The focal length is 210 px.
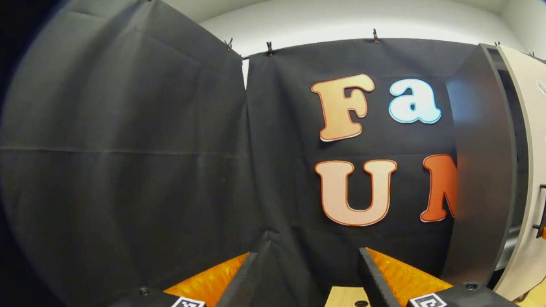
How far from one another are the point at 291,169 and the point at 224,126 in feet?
1.289

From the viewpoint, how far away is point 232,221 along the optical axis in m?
0.782

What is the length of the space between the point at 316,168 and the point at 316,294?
856mm

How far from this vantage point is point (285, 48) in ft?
3.481

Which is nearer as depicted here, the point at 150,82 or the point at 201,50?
the point at 150,82

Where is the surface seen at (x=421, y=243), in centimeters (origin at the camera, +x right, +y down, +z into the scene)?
(63.8, 45.4, 65.9)

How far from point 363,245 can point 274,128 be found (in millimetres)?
775

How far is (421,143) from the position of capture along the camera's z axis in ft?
2.384

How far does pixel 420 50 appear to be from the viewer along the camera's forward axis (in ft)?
2.452

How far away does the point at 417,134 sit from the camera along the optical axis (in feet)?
2.421

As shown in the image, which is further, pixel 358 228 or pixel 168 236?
pixel 358 228

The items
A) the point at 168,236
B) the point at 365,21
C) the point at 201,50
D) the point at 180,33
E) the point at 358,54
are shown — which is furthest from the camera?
the point at 365,21

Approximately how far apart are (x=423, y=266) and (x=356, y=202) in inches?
20.02

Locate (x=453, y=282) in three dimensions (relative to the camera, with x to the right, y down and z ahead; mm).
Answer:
(618, 531, 380)

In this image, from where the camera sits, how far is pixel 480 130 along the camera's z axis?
0.356 meters

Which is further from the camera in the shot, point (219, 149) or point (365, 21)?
point (365, 21)

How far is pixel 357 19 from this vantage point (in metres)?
1.072

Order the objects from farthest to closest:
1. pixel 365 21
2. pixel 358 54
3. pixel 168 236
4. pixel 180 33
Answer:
1. pixel 365 21
2. pixel 358 54
3. pixel 180 33
4. pixel 168 236

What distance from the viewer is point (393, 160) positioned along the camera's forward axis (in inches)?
30.53

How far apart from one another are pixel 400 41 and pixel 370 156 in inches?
29.15

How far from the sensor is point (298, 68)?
3.321 feet

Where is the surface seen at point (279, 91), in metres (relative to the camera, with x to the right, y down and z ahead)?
(0.027, -0.367, 1.048)

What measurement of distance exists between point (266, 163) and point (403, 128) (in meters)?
0.663
